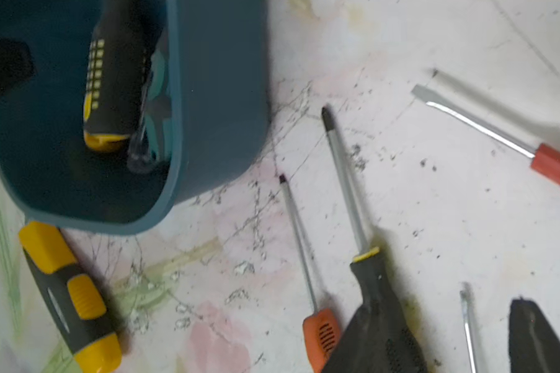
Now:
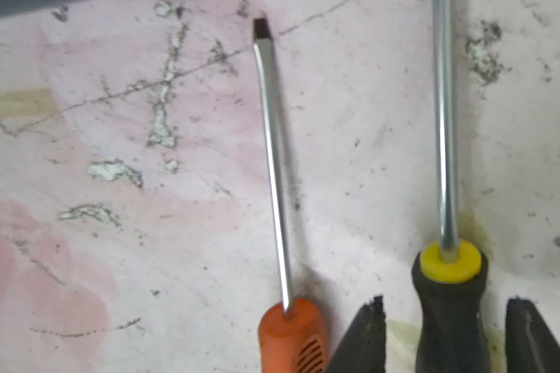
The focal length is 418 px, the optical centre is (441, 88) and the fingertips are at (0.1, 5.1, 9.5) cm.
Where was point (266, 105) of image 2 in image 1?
[290, 211]
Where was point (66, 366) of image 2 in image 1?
out of view
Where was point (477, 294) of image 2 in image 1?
[379, 267]
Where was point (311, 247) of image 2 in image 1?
[323, 278]
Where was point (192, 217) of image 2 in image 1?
[275, 280]
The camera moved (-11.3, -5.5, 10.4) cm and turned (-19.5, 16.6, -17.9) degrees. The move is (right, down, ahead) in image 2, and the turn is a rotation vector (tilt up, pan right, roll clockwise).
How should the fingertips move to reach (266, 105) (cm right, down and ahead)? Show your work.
Match in image 1: (290, 211)
Lens distortion: small
With the camera's turn undone = (290, 211) rotated by (19.5, -16.6, 17.9) degrees = (125, -6)
Disparity in x = 125 − 266 = -141 px
Pixels from centre = 125 − 441 = -316 px
Depth = (focal length × move right − pixels from centre × move ahead) / disparity = (418 × (-11.3) − (-316) × 10.4) / (-141) = (-4723.4 − (-3286.4)) / (-141) = -1437 / (-141) = 10.2 cm
Right of the camera = (x − centre x) × depth / focal length = (266 − 441) × 10.2 / 418 = -4.3 cm
Down from the camera = (y − centre y) × depth / focal length = (105 − 88) × 10.2 / 418 = 0.4 cm
Offset = (right, down, depth) − fingertips = (-4.3, 0.4, 10.2) − (0.1, 5.1, 9.5) = (-4.4, -4.7, 0.7) cm
Would closing now pinch that exact spot? no
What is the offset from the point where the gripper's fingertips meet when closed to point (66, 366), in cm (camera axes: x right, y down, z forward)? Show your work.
Match in image 1: out of view, so can't triangulate
Depth ≈ 14.7 cm
Right of the camera ≈ -13.2 cm
Down from the camera ≈ 9.2 cm
Offset = (right, down, depth) − fingertips = (-13.2, 9.2, 14.7) − (0.1, 5.1, 9.5) = (-13.3, 4.1, 5.2) cm
Would closing now pinch that exact spot? no
